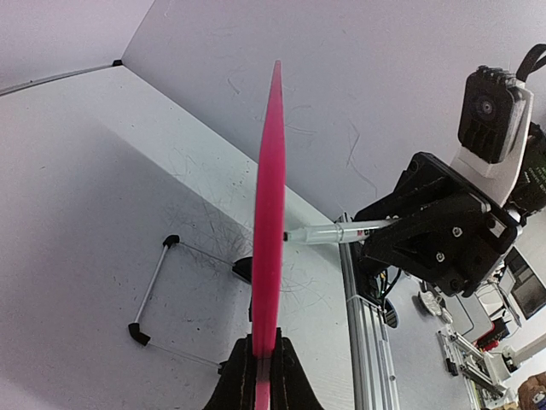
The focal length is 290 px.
Measured sideways from the fingers, the position of the marker @ (342, 232) is 4 cm right.
The photo places the marker @ (342, 232) at a depth of 14 cm.
